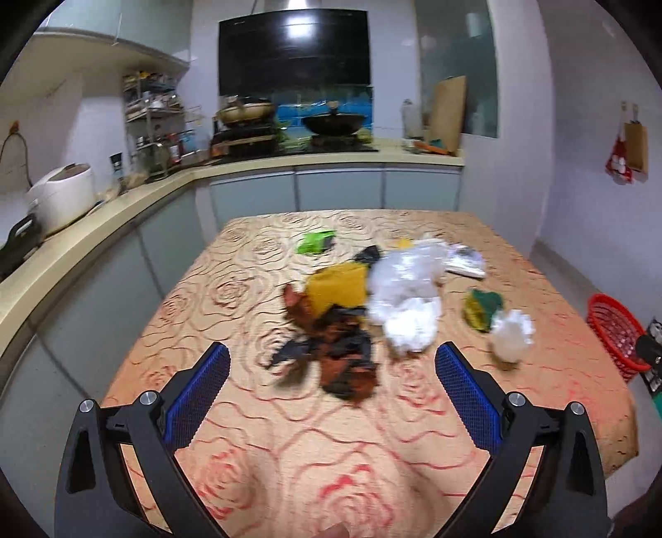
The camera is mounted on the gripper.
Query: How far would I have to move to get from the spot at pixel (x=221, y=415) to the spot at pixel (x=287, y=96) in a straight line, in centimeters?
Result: 155
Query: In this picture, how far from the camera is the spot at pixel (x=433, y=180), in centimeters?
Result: 101
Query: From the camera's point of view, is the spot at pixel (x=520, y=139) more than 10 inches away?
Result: Yes.
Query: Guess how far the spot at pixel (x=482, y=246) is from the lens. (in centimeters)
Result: 45
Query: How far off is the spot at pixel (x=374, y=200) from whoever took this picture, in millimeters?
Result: 1042
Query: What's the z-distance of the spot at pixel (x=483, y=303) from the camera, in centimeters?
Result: 25
